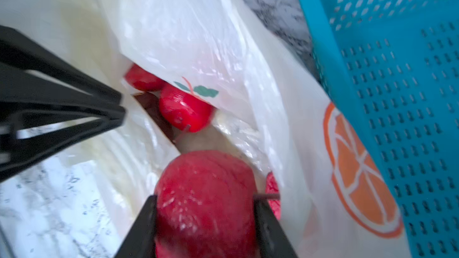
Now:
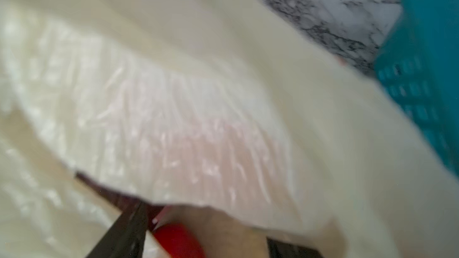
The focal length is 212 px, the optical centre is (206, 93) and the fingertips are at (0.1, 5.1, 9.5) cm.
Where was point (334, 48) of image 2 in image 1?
[289, 44]
